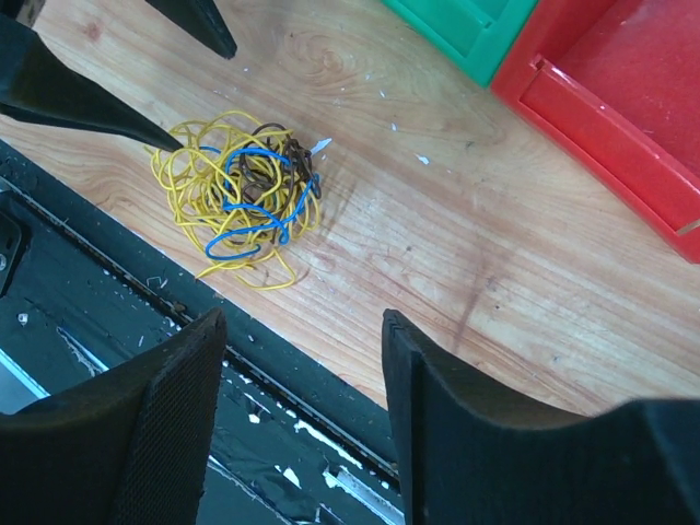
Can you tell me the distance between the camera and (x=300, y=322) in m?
0.30

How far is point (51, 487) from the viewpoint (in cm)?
5.4

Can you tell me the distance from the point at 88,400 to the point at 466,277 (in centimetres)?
21.8

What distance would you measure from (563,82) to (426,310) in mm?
133

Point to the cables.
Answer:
(238, 197)

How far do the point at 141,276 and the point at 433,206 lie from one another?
23.4 centimetres

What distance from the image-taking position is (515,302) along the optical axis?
0.838 ft

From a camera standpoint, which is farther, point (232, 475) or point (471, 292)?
point (232, 475)

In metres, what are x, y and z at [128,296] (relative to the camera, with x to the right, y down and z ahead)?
(-0.165, 0.026, 0.341)

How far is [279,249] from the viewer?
300 mm

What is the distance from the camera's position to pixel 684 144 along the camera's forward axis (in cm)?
22.8

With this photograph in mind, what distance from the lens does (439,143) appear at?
10.46 inches

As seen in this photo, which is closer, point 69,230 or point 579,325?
point 579,325

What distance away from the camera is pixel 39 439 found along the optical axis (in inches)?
1.94

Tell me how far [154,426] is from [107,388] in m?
0.01

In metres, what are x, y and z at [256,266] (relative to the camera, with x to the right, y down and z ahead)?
(-0.061, 0.003, 0.305)

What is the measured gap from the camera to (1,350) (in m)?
0.38

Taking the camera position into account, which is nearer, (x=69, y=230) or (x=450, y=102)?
(x=450, y=102)
